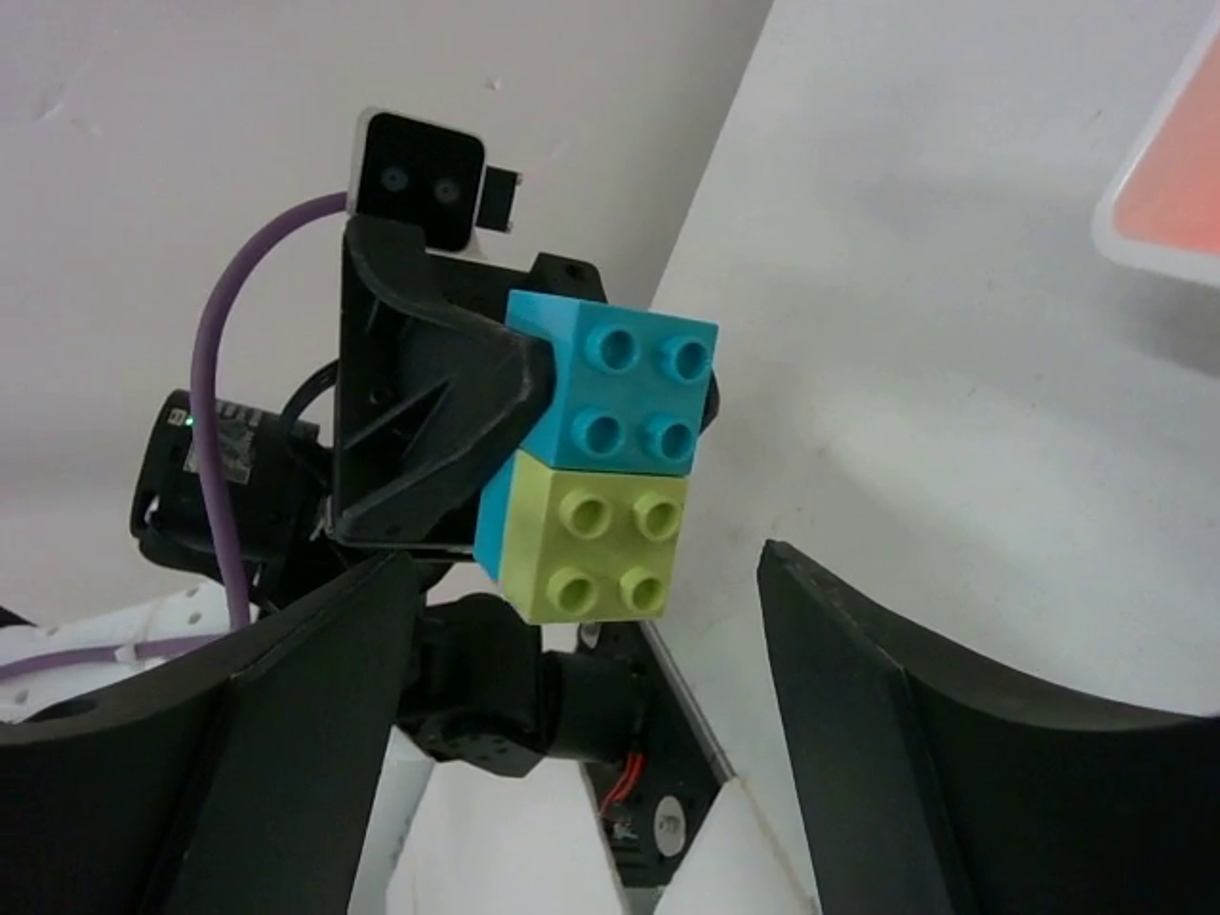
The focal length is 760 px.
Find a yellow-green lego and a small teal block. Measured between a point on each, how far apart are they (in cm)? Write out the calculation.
Yellow-green lego: pixel (591, 538), depth ≈ 14.4 cm
Small teal block: pixel (633, 370), depth ≈ 14.4 cm
Difference across the image ≈ 3.3 cm
Depth difference = 14.4 - 14.4 = 0.0 cm
Total distance = √(difference across the image² + depth difference²) = √(3.3² + 0.0²) = 3.3 cm
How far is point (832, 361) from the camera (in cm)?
38.5
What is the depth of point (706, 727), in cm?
40.9
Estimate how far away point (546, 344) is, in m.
0.146
